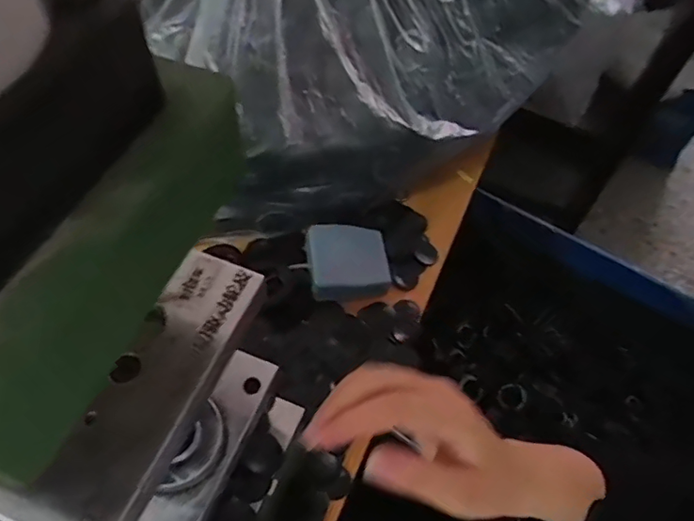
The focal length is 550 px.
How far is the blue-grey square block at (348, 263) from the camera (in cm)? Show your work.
Opposite edges: (307, 262), (388, 262)
True span ≈ 8.7 cm
Span in pixels = 388 - 307 = 81 px
Depth = focal length × true span / span in pixels = 550 × 8.7 / 81 = 59.1 cm
